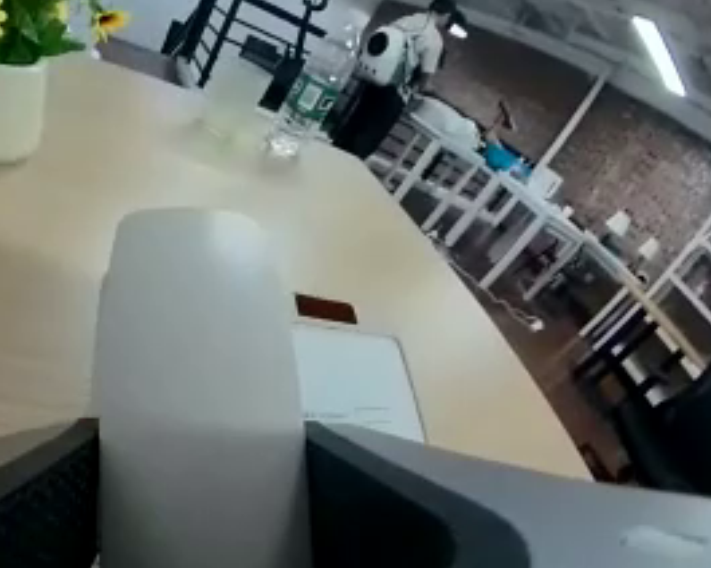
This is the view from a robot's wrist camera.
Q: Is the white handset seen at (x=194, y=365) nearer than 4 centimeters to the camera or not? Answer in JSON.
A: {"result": false}
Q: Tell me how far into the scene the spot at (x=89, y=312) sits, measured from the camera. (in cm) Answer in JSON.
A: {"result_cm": 19.1}
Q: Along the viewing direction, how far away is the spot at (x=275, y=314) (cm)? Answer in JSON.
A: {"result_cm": 10.2}
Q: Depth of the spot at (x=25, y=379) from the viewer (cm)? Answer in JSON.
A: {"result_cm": 14.1}
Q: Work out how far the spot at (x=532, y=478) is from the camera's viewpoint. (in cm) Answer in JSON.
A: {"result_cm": 7.3}
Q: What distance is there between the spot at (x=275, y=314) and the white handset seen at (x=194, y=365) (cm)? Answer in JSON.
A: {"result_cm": 2.4}
